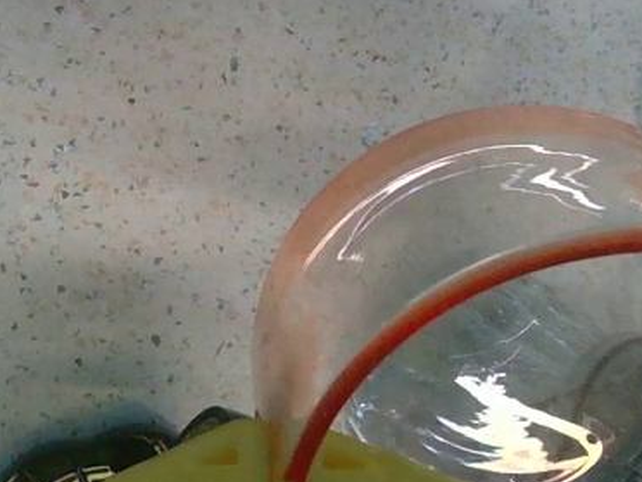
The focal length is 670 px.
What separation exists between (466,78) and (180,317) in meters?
0.160

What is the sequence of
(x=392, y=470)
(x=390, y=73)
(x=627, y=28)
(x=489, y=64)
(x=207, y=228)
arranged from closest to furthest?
(x=392, y=470)
(x=207, y=228)
(x=390, y=73)
(x=489, y=64)
(x=627, y=28)

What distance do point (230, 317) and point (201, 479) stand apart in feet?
0.597

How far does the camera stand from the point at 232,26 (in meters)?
0.245

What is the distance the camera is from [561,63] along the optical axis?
0.321m

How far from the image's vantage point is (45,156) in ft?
0.718

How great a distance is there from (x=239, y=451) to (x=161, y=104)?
0.178 m

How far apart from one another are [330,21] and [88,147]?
0.107 meters

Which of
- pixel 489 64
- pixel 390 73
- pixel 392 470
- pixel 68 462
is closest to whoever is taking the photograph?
pixel 392 470

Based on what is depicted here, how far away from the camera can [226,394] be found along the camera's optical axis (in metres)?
0.256

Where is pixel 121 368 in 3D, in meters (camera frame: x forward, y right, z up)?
(0.237, -0.071, -0.045)

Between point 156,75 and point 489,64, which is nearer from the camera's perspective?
point 156,75

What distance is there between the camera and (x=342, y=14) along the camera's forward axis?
266 mm

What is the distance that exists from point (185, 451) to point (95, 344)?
0.539 ft

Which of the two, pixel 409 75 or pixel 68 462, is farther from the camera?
pixel 409 75

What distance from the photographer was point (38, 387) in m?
0.224

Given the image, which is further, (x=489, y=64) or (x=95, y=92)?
(x=489, y=64)

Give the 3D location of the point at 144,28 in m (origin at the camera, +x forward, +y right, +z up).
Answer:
(0.231, -0.063, 0.075)

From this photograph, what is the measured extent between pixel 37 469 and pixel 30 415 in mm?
18

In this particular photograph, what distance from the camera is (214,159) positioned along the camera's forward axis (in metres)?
0.246

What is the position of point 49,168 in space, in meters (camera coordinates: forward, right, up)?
(0.220, -0.092, 0.024)

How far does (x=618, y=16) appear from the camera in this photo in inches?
13.26

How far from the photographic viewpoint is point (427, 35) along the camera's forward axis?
0.936ft
